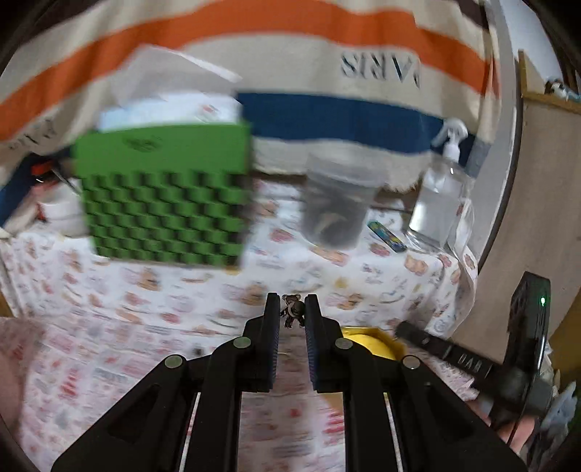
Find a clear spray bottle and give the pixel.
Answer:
(441,196)

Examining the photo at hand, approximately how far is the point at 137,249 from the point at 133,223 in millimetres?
29

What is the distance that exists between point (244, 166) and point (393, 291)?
24.9cm

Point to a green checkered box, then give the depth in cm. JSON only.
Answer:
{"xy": [163, 192], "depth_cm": 16.1}

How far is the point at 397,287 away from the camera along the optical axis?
10.99 inches

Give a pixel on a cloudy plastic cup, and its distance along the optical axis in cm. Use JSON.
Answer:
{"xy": [335, 207], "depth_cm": 24.2}

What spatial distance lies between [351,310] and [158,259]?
25.9cm

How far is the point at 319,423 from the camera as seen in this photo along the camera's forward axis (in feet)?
0.628

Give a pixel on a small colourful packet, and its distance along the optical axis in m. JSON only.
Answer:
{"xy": [386, 236], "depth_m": 0.304}

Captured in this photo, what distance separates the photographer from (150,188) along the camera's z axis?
157 millimetres

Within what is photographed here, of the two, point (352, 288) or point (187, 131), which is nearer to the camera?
point (187, 131)

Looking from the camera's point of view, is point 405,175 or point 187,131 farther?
point 405,175

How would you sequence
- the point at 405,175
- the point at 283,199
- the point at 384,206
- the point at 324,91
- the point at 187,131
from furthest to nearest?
the point at 384,206 → the point at 283,199 → the point at 405,175 → the point at 324,91 → the point at 187,131

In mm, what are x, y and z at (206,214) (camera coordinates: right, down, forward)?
(-70, -24, 179)

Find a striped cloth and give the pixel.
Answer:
(290, 47)

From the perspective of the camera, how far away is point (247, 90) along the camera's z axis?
0.222 m

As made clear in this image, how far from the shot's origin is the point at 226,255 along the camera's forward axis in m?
0.204

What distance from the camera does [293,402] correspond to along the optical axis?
8.51 inches

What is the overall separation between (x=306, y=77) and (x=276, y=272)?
0.776ft

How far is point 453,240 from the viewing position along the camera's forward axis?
29.4cm

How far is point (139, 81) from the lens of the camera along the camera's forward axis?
0.150m

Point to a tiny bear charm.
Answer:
(292, 314)

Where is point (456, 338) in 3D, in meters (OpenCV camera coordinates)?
(0.337, 0.193, 0.323)
